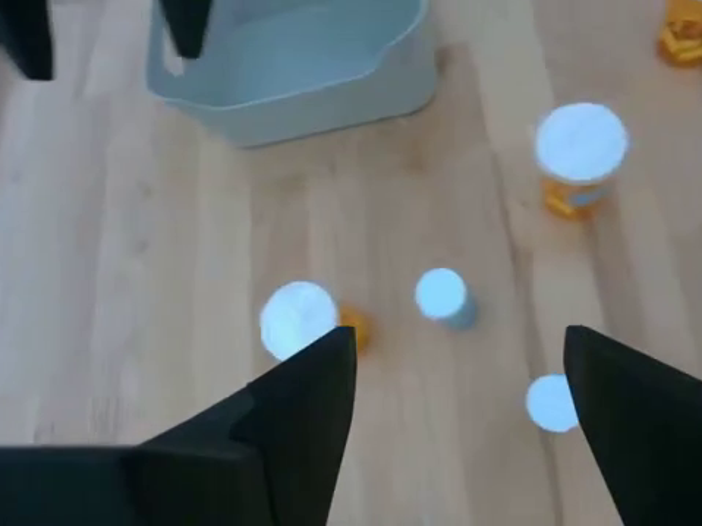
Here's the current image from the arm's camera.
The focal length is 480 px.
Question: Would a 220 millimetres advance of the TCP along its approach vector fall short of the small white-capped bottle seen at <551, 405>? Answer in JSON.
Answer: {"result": false}

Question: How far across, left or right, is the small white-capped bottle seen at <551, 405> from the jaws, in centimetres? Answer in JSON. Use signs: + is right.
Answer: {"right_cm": 5.1}

